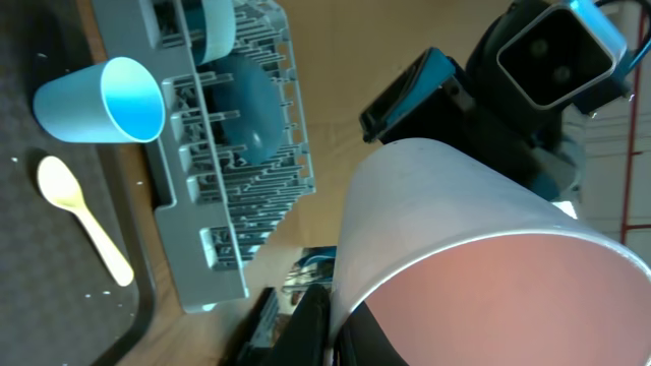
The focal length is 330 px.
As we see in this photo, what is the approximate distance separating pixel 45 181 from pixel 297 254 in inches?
31.23

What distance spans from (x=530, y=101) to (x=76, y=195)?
384mm

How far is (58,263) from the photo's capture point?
0.981ft

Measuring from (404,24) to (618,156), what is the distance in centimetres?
321.9

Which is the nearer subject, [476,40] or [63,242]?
[63,242]

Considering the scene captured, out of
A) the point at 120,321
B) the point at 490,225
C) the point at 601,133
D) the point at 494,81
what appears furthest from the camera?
the point at 601,133

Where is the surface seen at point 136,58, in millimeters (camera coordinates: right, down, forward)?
(-220, -144, 376)

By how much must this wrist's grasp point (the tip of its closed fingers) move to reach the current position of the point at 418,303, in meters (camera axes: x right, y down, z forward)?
(0.039, 0.016, 0.043)

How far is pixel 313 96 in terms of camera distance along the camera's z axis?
97.0cm

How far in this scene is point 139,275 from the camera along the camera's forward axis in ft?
1.259

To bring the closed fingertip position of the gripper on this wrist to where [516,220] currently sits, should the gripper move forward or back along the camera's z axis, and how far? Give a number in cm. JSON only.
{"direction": "back", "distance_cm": 2.5}

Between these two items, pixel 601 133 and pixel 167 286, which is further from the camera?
pixel 601 133

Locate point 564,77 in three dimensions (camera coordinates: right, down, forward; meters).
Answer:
(0.122, -0.055, 0.169)

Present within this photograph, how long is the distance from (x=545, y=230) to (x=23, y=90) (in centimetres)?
38.9

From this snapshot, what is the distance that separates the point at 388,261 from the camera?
0.244 feet

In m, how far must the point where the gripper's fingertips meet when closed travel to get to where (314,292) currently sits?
0.011

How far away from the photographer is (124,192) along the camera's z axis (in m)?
0.380

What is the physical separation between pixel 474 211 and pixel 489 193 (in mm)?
12

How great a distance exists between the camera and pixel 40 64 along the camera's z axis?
0.987 ft

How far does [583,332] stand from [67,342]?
389 millimetres

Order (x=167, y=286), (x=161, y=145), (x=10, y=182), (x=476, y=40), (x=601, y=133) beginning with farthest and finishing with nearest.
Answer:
(x=601, y=133), (x=476, y=40), (x=167, y=286), (x=161, y=145), (x=10, y=182)

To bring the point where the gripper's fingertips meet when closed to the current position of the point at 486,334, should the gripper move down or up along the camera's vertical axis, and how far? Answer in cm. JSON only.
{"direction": "down", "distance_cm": 2.6}

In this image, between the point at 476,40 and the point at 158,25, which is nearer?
the point at 158,25

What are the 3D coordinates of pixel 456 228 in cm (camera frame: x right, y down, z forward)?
(2.8, 1.0, 7.3)

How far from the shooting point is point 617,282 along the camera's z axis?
0.320 feet

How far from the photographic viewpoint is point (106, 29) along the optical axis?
37.1 cm

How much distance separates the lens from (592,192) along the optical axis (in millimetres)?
3110
